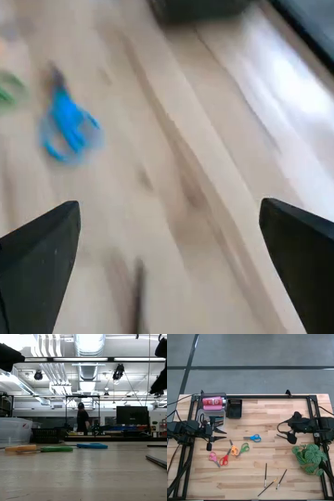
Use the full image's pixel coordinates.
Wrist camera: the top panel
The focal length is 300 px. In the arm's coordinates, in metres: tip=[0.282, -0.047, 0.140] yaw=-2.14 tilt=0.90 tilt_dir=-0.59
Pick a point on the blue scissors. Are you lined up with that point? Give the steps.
Blue scissors: pixel (69, 125)
Where the gripper would land, going straight down: (158, 287)
Error right in the picture ≈ -0.089 m
Error up in the picture ≈ 0.151 m
Picture right, in the arm's axes = (cos(yaw), sin(yaw)) = (cos(-2.14), sin(-2.14)) = (-0.539, -0.842)
Picture up, in the arm's axes = (-sin(yaw), cos(yaw)) = (0.842, -0.539)
Move = error right × picture right + error up × picture up = -0.089 × (-0.539, -0.842) + 0.151 × (0.842, -0.539) = (0.175, -0.006) m
Goal = tip + move = (0.282, -0.047) + (0.175, -0.006) = (0.457, -0.053) m
Length of the move = √(0.175² + (-0.006)²) = 0.175 m
Lined up (within 0.02 m)? 0.175 ≥ 0.02, so no
